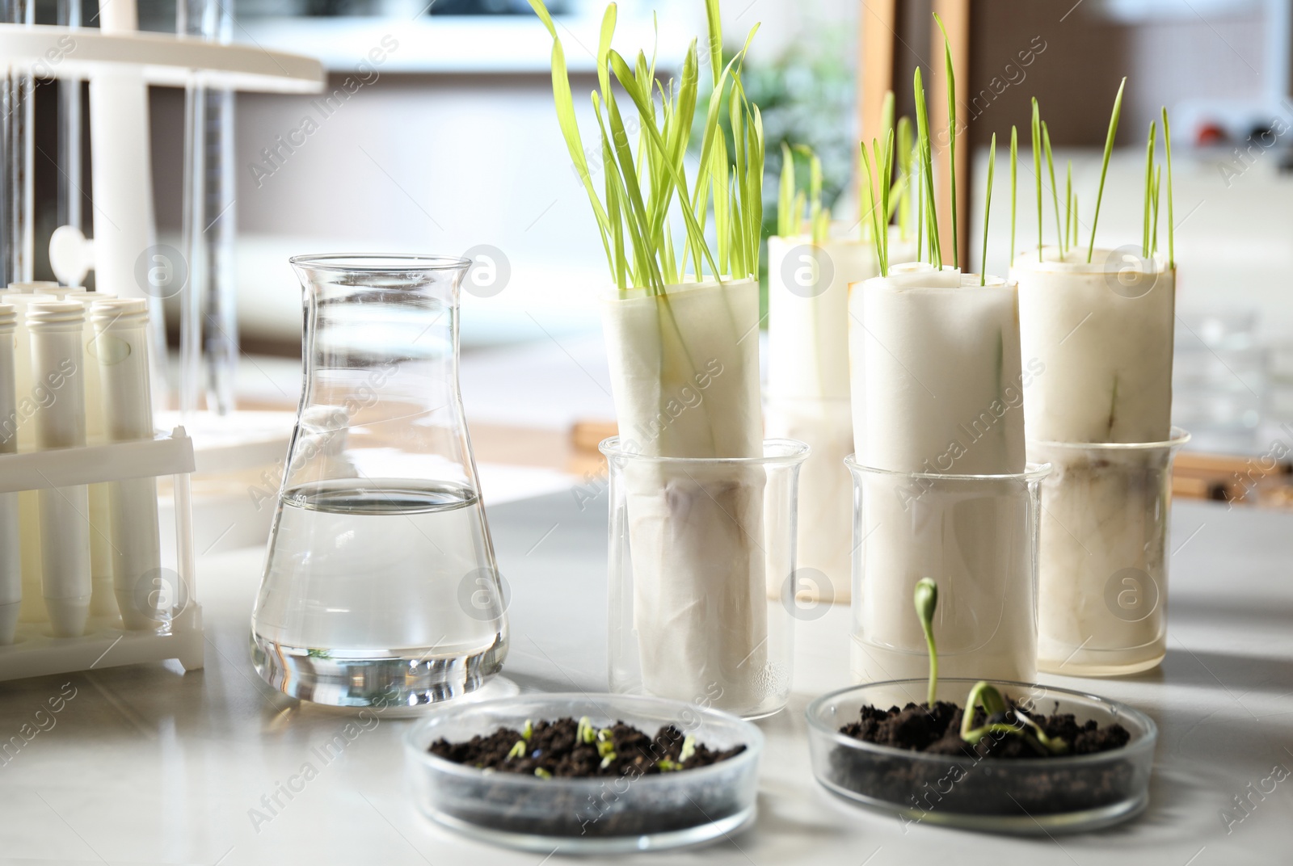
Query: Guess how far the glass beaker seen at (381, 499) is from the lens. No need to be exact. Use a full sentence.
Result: The distance between the lens and the glass beaker seen at (381, 499) is 645 mm.
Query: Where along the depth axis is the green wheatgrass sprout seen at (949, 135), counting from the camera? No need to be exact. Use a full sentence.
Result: Relative to the camera, the green wheatgrass sprout seen at (949, 135) sits at a depth of 617 mm.
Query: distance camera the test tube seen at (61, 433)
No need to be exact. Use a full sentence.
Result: In camera coordinates, the test tube seen at (61, 433) has a depth of 678 mm.
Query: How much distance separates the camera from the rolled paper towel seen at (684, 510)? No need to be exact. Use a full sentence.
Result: The rolled paper towel seen at (684, 510) sits 639 mm from the camera.
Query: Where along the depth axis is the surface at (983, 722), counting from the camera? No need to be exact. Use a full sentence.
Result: The photo places the surface at (983, 722) at a depth of 577 mm.
